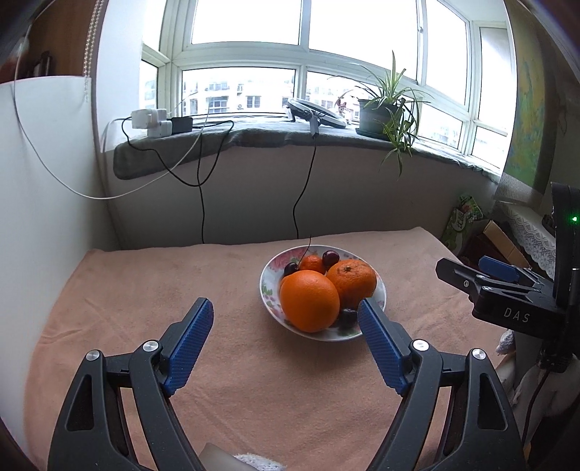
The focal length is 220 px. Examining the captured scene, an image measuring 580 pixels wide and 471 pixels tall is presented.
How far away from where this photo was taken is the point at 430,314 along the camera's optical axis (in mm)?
284

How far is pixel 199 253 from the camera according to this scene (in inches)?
15.06

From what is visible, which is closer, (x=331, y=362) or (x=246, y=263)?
(x=331, y=362)

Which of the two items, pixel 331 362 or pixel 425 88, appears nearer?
pixel 331 362

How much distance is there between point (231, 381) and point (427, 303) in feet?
1.042

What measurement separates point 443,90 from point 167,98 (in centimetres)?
193.7

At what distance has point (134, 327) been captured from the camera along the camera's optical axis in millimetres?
238

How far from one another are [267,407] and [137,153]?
53.0 centimetres

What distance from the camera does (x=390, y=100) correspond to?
0.485 meters

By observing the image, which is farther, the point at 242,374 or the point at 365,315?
the point at 242,374

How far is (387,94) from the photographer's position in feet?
1.707

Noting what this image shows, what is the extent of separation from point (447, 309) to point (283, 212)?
0.426 meters

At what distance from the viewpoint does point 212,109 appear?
1.042 meters

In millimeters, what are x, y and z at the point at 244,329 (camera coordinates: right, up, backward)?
(-52, -112, -265)

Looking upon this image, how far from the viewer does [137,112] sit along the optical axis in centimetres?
39.7

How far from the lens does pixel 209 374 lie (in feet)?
0.680

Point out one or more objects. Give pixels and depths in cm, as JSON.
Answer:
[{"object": "flowered plate", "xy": [269, 289], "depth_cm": 29.6}, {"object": "bench", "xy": [145, 289], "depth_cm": 29.8}]

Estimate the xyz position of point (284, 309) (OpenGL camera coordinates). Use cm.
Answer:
(-0.1, -7.6, -24.2)
